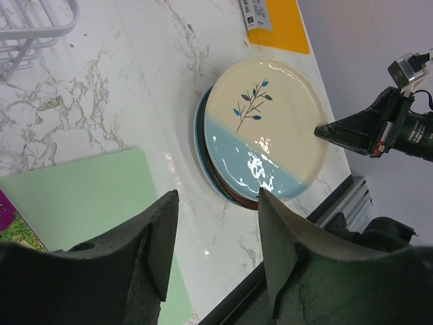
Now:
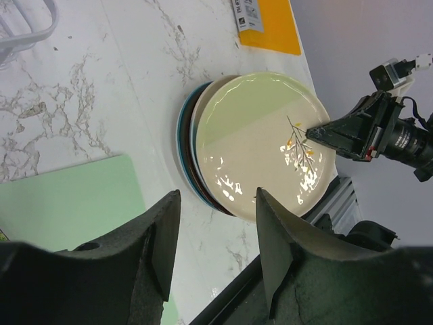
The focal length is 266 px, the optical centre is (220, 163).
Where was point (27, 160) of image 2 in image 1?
[45, 151]
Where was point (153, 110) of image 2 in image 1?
[165, 105]
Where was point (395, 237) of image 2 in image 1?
[413, 233]
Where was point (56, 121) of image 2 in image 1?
[72, 114]
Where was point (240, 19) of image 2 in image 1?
[249, 19]
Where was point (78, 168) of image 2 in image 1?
[93, 159]
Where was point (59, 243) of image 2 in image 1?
[75, 232]
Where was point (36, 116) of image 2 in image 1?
[53, 108]
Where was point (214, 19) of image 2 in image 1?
[223, 19]
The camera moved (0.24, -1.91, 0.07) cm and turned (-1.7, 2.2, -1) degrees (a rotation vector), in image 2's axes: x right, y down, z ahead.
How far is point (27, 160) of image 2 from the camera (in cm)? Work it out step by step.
In image 1: (45, 151)
Lens distortion: small
Corrected for the turn = (45, 151) rotated by (1.7, -2.2, 1) degrees = (30, 139)
Shift in y = 139 - 160 = -21 px
Pixels from centre = 139 - 163 = -24 px
Depth = (focal length * move down - pixels from centre * move ahead) / shift = (266 * (-1.91) - (-24) * 0.07) / (-21) = (-508.06 - (-1.68)) / (-21) = -506.38 / (-21) = 24.1 cm
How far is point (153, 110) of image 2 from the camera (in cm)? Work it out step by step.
In image 1: (165, 105)
Lens distortion: small
Corrected for the turn = (165, 105) rotated by (1.7, -2.2, 1) degrees = (155, 95)
Shift in y = 95 - 110 = -15 px
Pixels from centre = 95 - 163 = -68 px
Depth = (focal length * move down - pixels from centre * move ahead) / shift = (266 * (-1.91) - (-68) * 0.07) / (-15) = (-508.06 - (-4.76)) / (-15) = -503.3 / (-15) = 33.6 cm
